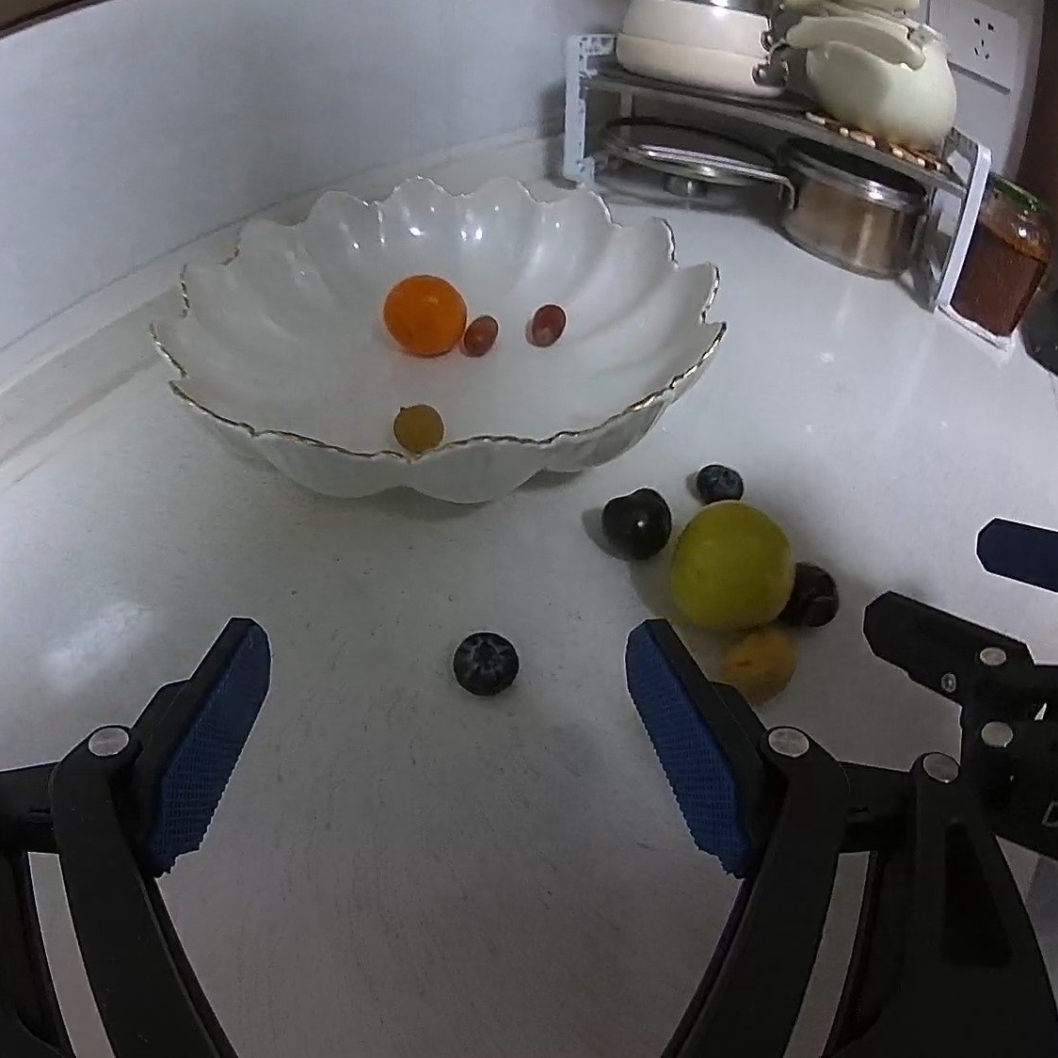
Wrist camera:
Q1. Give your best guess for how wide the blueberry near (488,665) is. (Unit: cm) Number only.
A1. 2.3

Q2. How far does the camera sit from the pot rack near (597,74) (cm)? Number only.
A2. 45.7

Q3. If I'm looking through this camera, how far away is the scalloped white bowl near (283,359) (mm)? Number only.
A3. 319

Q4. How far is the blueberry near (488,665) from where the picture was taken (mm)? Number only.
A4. 188

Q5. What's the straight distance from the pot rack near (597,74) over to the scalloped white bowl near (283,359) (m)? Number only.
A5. 0.429

